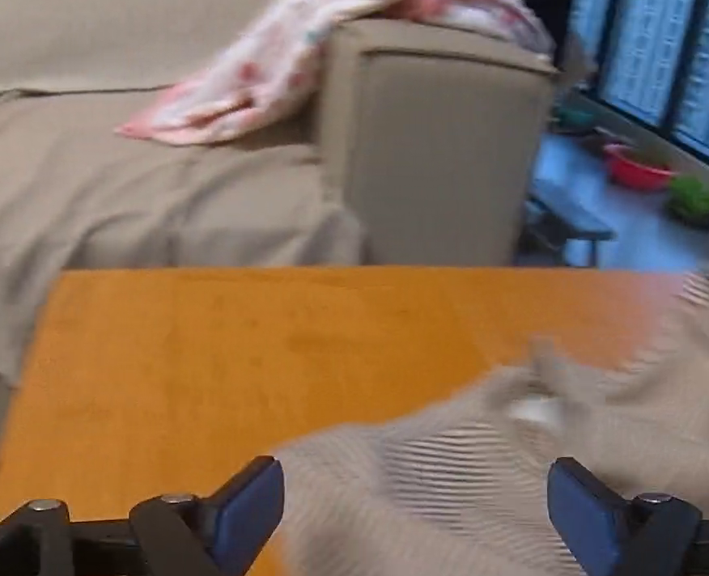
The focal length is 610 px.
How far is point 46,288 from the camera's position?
0.604 meters

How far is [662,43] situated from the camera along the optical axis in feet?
8.417

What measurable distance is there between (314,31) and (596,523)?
735 mm

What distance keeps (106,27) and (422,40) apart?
2.318 ft

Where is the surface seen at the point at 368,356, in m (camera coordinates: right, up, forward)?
(0.008, -0.038, 0.336)

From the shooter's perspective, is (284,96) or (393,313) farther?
(284,96)

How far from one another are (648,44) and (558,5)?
6.505ft

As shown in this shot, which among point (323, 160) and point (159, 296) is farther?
point (323, 160)

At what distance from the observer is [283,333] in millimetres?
345

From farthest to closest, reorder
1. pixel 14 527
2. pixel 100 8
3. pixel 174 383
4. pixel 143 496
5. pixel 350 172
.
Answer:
pixel 100 8 > pixel 350 172 > pixel 174 383 > pixel 143 496 > pixel 14 527

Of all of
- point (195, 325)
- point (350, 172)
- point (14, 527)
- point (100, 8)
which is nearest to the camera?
point (14, 527)

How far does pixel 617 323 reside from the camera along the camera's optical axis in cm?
40.0

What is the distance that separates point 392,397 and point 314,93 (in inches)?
22.90

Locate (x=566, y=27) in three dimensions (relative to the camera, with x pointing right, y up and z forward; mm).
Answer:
(444, 571, 1173)

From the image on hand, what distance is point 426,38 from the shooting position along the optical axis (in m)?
0.641

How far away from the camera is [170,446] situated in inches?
10.28

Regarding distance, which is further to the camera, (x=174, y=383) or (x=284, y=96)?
(x=284, y=96)

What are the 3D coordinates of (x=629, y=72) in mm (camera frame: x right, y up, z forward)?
(1420, 1165, 2831)

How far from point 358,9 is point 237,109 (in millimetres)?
210

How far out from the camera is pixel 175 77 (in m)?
1.080

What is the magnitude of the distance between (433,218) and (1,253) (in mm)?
497

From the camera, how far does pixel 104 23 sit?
1013mm

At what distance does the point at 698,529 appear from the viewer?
79mm
